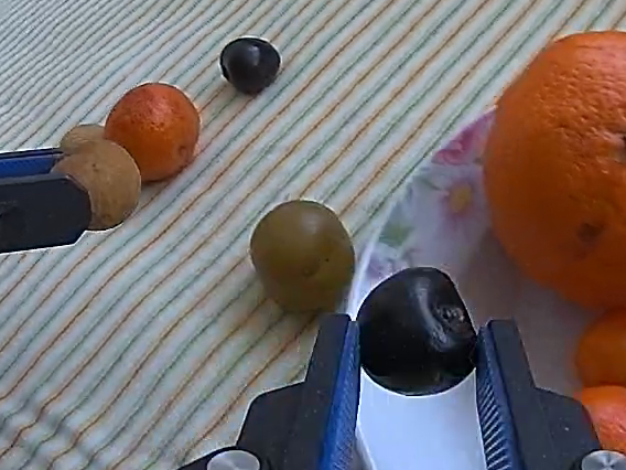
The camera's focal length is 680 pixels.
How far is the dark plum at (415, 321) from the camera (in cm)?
12.2
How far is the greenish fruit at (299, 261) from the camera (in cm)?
21.1
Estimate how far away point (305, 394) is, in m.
0.094
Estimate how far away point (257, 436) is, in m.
0.087
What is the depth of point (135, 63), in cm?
30.9
